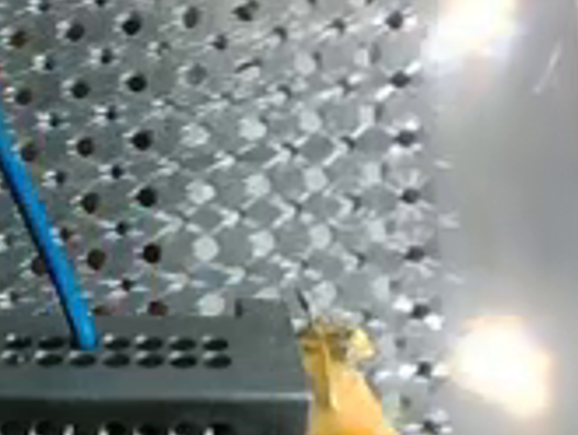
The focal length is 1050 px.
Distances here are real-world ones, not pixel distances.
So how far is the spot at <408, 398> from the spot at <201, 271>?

The actual distance between the spot at <408, 398> and the spot at <201, 271> is close to 8.7 cm.

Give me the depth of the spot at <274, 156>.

Seen from the camera, the spot at <274, 156> lies at a depth of 38.2 cm.

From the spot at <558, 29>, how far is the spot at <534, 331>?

The vector from the spot at <558, 29> to the spot at <534, 331> has a length of 10.7 cm.

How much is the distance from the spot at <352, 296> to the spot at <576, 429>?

The distance of the spot at <352, 296> from the spot at <576, 429> is about 9.2 cm.

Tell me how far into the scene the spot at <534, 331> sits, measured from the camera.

From where the picture was taken, the spot at <534, 331> is about 39.2 cm away.

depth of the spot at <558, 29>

From where the picture was taken, the spot at <558, 29> is about 40.2 cm away.

